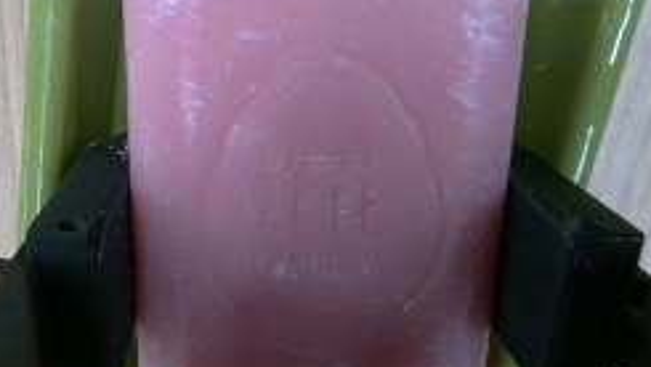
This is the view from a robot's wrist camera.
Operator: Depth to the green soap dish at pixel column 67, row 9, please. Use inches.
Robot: 3.3 inches
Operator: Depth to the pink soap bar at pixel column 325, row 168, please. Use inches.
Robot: 2.7 inches
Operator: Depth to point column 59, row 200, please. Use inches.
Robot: 2.7 inches
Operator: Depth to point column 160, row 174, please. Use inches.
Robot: 2.7 inches
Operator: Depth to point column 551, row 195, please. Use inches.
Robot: 3.0 inches
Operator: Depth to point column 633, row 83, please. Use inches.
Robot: 5.2 inches
